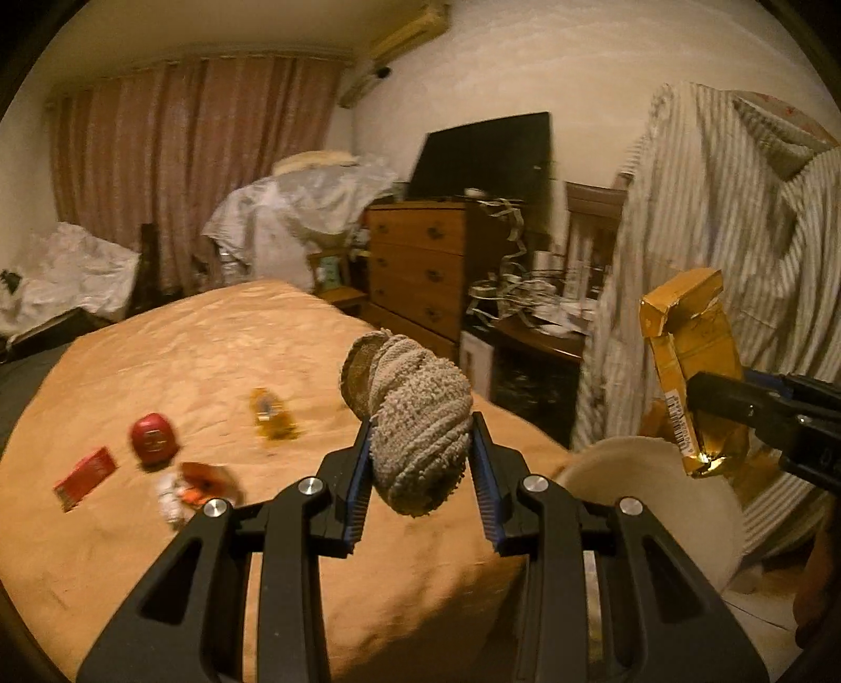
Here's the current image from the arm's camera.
Is the balled grey knit sock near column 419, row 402 narrow enough for a 0.7in grip?
1) No
2) Yes
1
Taking the balled grey knit sock as the reference, is the wooden dresser closer or farther from the camera's point of view?
1) farther
2) closer
1
If the balled grey knit sock is the reference, is the dark TV farther from the camera or closer?
1) closer
2) farther
2
can you tell me if the balled grey knit sock is down or up from the dark TV in the picture?
1) up
2) down
2
